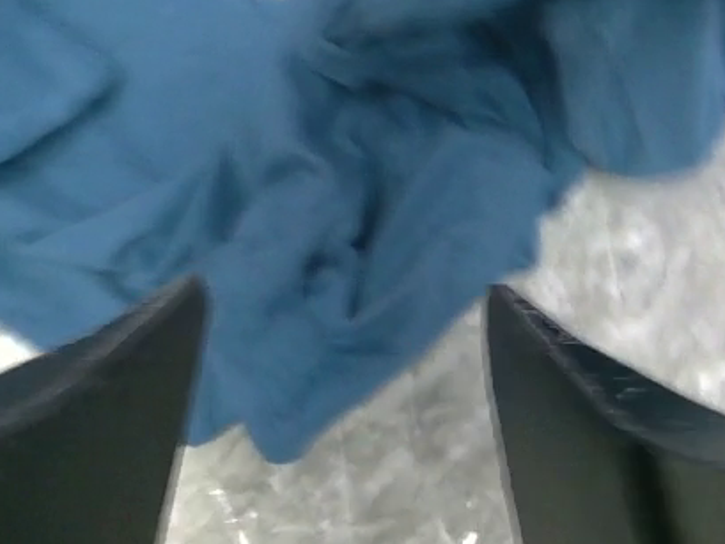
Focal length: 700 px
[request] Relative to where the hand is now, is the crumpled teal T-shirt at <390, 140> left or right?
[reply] It's right for the crumpled teal T-shirt at <390, 140>.
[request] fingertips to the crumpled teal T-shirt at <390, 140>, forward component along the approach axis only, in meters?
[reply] 0.15 m more.
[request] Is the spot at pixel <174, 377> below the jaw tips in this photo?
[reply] Yes.
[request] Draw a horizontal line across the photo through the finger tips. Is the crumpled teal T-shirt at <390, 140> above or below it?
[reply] In the photo, the crumpled teal T-shirt at <390, 140> is above the finger tips.
